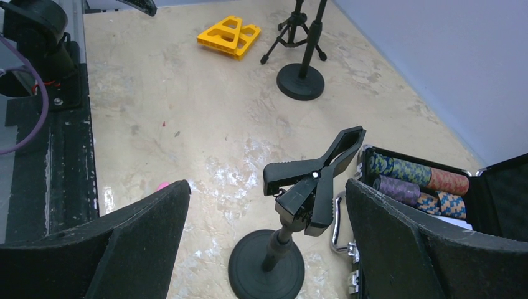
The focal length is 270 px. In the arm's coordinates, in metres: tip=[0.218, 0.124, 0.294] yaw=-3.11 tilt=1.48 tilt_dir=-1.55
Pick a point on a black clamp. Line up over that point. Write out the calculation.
Black clamp: pixel (305, 205)
Where the gripper would land: (242, 298)
Gap right in the picture ≈ 0.025 m
Gap up in the picture ≈ 0.005 m
Picture right, in the arm's axes = (cos(yaw), sin(yaw)) = (cos(-3.11), sin(-3.11)) = (-1.000, -0.032)
Picture up, in the arm's axes = (-sin(yaw), cos(yaw)) = (0.032, -1.000)
Move = gap right * picture right + gap up * picture up = 0.025 * (-1.000, -0.032) + 0.005 * (0.032, -1.000) = (-0.025, -0.006) m
New position = tip + move = (0.218, 0.124) + (-0.025, -0.006) = (0.193, 0.118) m
Length of the move = sqrt((-0.025)^2 + (-0.006)^2) = 0.026 m
Lined up to begin with (within 0.02 m)? 0.026 >= 0.02, so no
